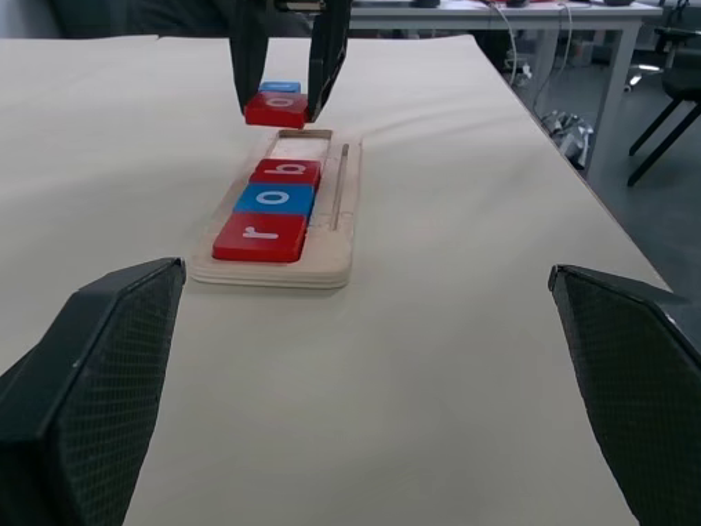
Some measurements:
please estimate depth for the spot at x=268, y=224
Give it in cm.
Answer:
21.7 cm.
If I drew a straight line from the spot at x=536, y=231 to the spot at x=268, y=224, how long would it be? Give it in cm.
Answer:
11.7 cm.
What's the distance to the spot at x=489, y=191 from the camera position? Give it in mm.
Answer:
276 mm.
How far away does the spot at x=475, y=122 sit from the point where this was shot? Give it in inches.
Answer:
14.7 in.
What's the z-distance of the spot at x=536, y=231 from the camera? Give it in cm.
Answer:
24.0 cm.
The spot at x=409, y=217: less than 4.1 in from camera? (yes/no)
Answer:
No.
